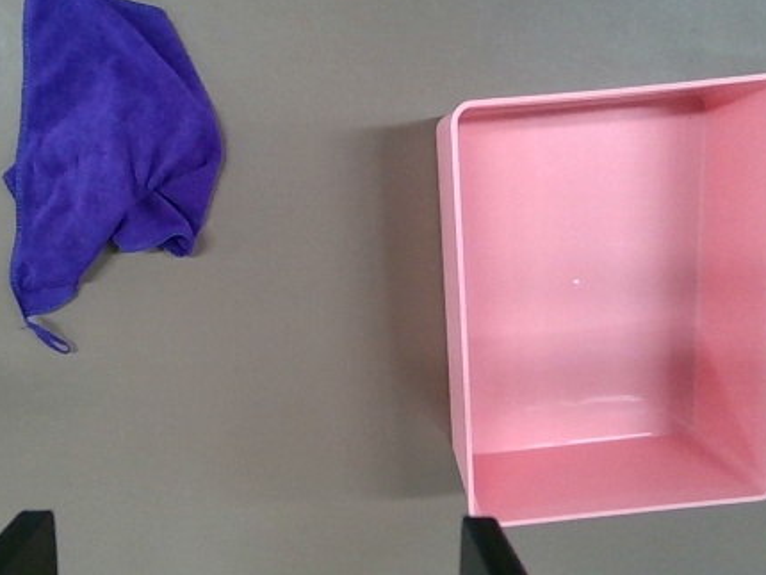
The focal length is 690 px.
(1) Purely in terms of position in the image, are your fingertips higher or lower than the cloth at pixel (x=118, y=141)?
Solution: lower
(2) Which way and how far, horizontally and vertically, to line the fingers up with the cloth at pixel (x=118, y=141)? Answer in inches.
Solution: left: 5.3, up: 4.8
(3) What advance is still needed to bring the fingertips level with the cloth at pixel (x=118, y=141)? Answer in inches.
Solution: 15.2
